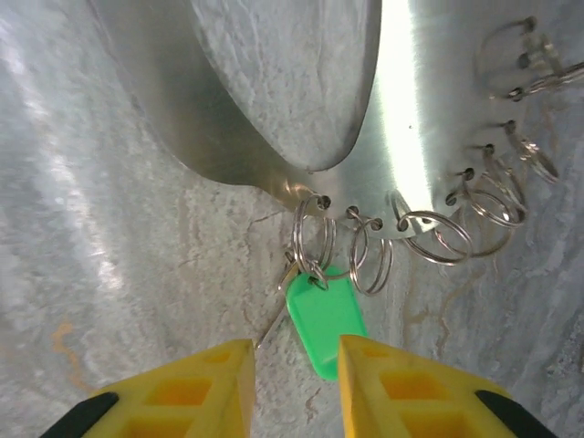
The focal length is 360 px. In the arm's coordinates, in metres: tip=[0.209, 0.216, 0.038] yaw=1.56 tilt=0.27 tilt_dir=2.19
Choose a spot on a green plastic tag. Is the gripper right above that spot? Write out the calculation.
Green plastic tag: at (323, 315)
Where the gripper would land: (279, 305)
Error right in the image ≈ 0.013 m
Error up in the image ≈ -0.004 m
Image right, in the arm's axes = (cos(yaw), sin(yaw)) = (cos(1.56), sin(1.56)) = (0.011, 1.000)
Image up, in the arm's axes = (-sin(yaw), cos(yaw)) = (-1.000, 0.011)
Move = error right · image right + error up · image up = 0.013 · (0.011, 1.000) + (-0.004) · (-1.000, 0.011) = (0.004, 0.013) m
Goal = tip + move = (0.209, 0.216) + (0.004, 0.013) = (0.213, 0.229) m
Distance to move = √(0.004² + 0.013²) = 0.014 m
Lined up (within 0.02 m)? 0.014 < 0.02, so yes
